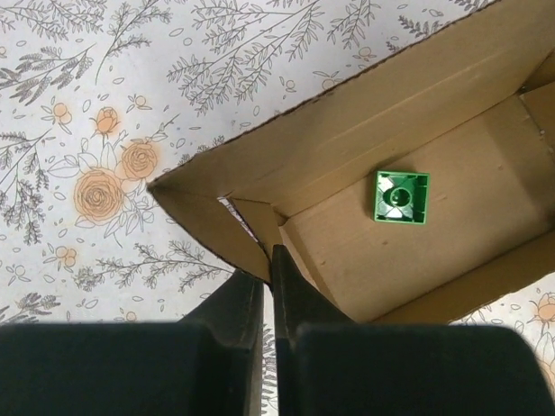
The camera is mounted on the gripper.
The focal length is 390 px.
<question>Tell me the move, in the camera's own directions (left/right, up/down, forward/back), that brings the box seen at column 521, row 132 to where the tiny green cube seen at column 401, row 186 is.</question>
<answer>left 0.083 m; down 0.036 m; back 0.009 m</answer>
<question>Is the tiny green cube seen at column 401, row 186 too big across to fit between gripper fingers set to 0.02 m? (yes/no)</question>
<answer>yes</answer>
